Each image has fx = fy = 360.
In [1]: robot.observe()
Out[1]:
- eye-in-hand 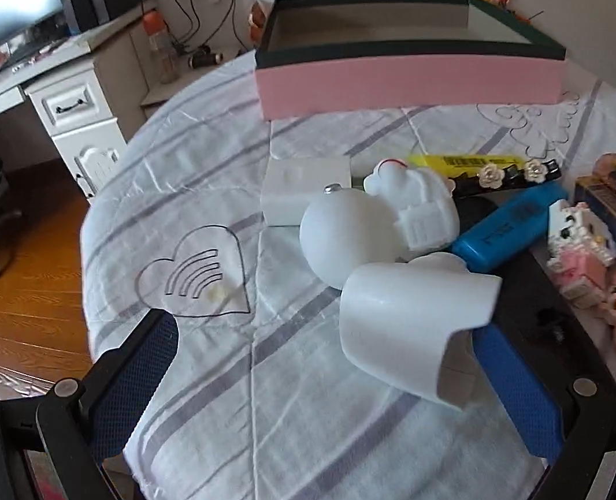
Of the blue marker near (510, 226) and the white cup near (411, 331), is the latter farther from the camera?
no
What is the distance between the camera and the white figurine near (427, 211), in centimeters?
about 14.1 cm
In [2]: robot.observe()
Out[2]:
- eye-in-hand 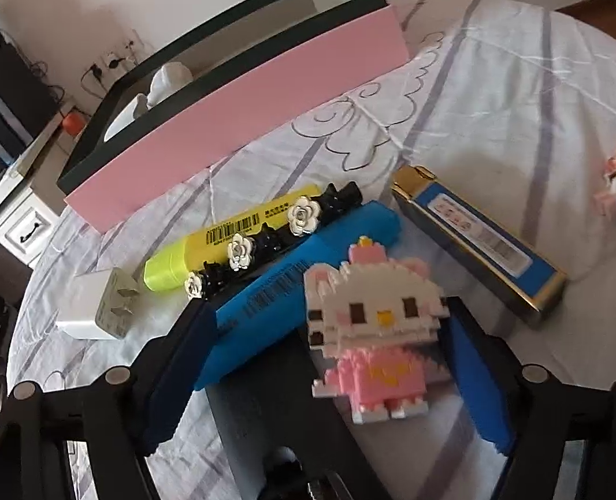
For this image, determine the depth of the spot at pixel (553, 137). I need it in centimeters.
about 13.0 cm
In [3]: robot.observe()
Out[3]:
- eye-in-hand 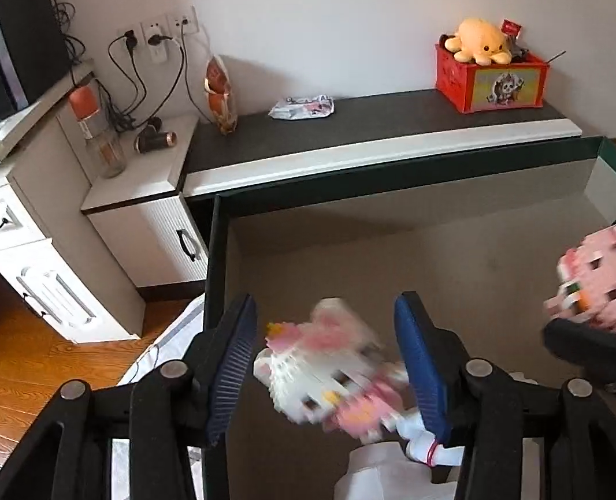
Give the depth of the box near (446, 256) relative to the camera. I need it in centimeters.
about 21.1 cm
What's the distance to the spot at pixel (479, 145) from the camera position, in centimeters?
about 81.6 cm
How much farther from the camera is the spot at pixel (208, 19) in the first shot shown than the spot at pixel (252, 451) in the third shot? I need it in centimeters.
98.4 cm
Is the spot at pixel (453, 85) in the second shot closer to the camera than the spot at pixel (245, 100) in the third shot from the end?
yes
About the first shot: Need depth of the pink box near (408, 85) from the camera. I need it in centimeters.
about 25.7 cm
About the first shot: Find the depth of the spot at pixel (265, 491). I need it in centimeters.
about 11.1 cm
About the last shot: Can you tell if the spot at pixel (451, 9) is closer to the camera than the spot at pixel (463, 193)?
no
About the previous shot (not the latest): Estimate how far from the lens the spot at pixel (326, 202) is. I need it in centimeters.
about 14.2 cm
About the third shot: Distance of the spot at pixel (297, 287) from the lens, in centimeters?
about 20.9 cm
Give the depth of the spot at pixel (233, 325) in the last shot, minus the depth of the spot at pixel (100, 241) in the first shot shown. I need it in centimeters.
-10.5 cm
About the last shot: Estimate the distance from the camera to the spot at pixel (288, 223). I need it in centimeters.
about 20.9 cm
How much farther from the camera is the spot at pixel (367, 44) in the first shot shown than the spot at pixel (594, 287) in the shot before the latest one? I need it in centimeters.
14.3 cm
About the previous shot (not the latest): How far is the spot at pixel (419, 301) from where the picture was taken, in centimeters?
about 10.0 cm
